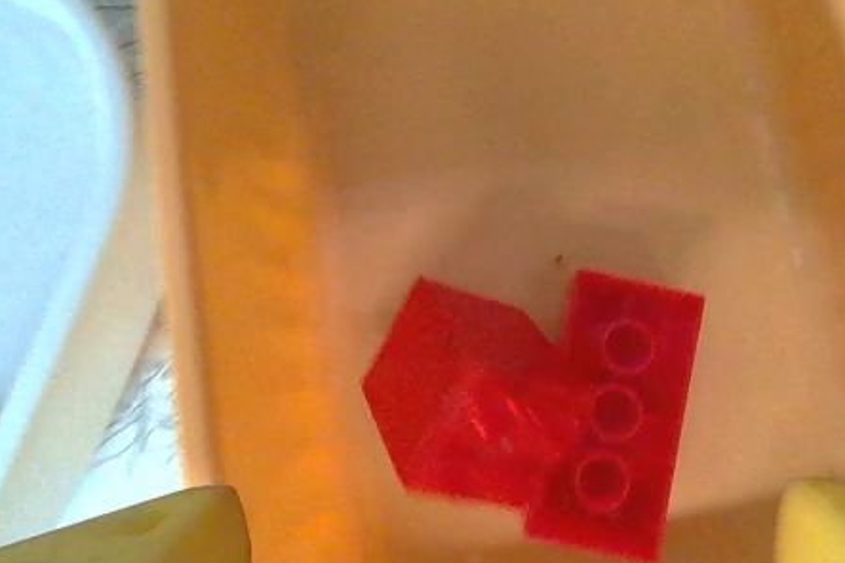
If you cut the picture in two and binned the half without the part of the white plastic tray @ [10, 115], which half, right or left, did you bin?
Right
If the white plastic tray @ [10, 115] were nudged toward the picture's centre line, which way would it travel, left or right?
Right
